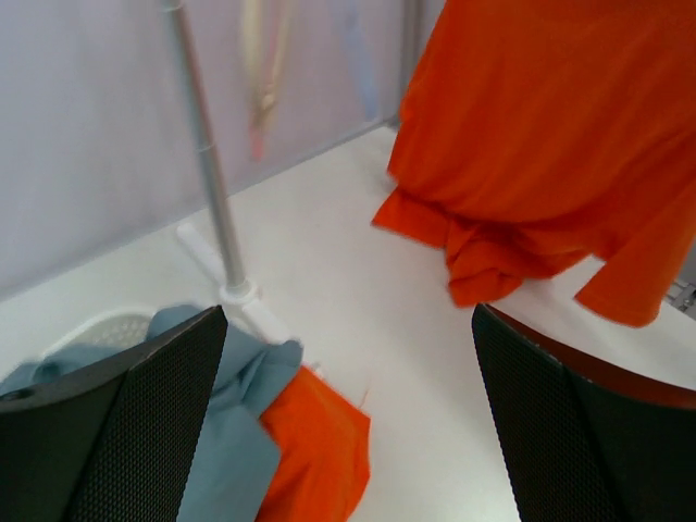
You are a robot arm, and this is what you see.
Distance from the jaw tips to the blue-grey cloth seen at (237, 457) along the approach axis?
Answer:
approx. 1.4cm
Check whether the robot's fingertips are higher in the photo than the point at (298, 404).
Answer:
yes
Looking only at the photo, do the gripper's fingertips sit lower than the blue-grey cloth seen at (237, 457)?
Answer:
no
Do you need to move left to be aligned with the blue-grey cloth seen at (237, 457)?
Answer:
yes
